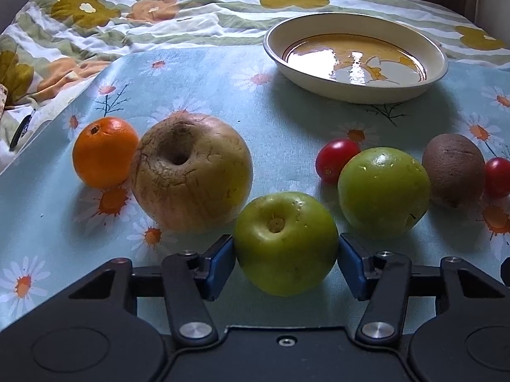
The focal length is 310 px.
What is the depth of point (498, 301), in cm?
6.3
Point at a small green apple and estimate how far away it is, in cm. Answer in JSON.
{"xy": [286, 243], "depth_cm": 12.7}
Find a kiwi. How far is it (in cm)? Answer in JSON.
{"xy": [453, 169], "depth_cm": 18.0}
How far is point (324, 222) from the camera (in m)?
0.134
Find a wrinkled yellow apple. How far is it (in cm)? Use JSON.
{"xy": [191, 172], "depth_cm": 15.0}
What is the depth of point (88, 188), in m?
0.214
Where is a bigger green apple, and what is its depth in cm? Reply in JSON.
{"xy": [384, 192], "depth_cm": 15.6}
